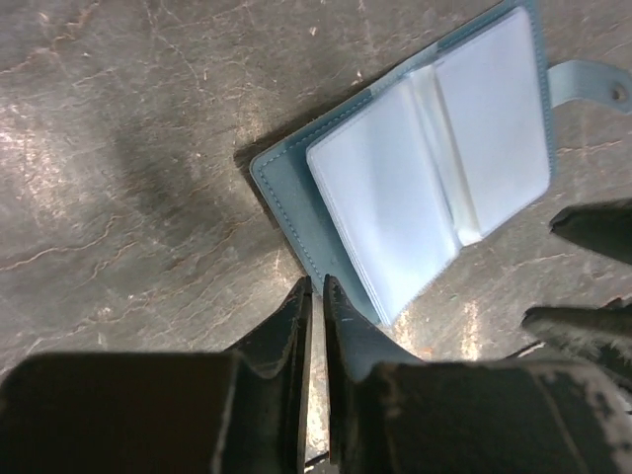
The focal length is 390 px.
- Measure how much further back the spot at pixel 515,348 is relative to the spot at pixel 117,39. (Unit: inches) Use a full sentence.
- The extra depth of the spot at pixel 515,348 over the spot at pixel 117,39 is 6.1 inches.
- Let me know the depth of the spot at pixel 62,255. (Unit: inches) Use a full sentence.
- The depth of the spot at pixel 62,255 is 5.3 inches.
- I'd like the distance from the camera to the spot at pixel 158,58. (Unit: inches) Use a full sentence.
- The depth of the spot at pixel 158,58 is 5.0 inches.
